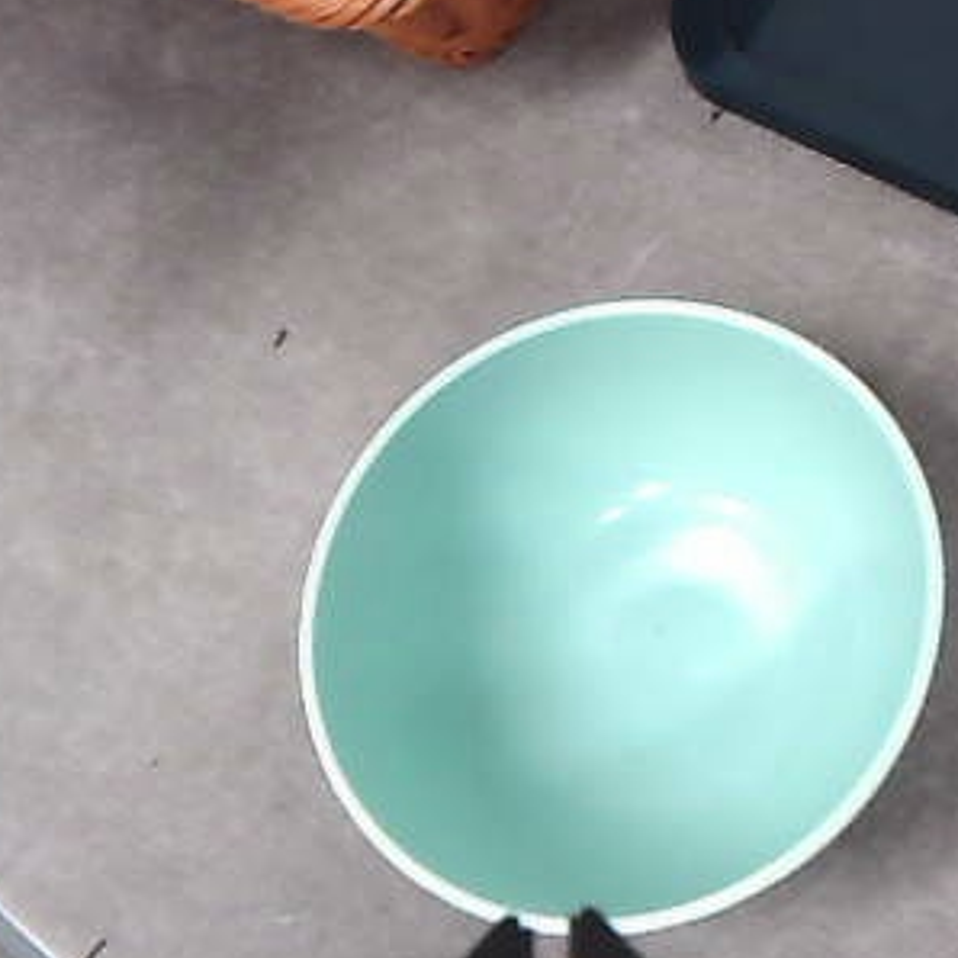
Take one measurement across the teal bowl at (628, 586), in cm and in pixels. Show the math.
Actual span ~ 11.8 cm
Edges: (303, 615), (940, 615)
Span in pixels = 940 - 303 = 637 px
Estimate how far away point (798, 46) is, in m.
0.344
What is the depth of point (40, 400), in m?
0.394
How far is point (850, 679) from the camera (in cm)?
27.8
